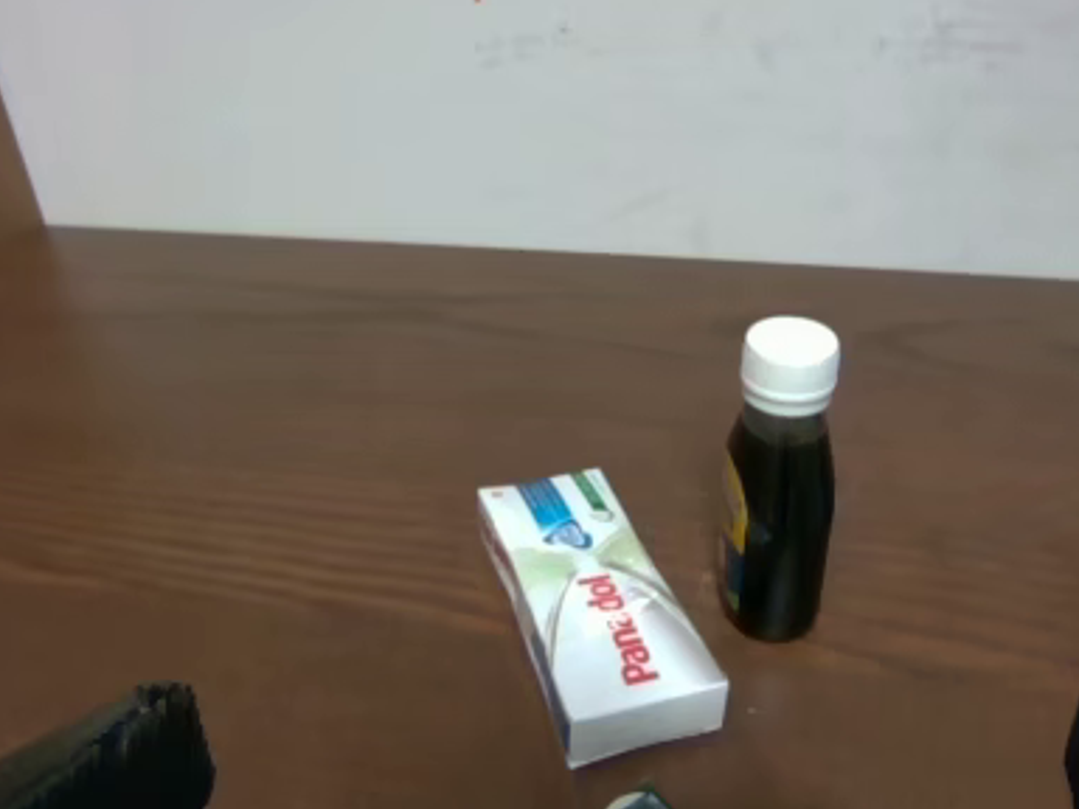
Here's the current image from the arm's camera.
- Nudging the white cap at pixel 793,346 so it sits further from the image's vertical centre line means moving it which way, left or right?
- right
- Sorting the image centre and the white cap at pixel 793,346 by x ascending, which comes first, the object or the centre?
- the centre
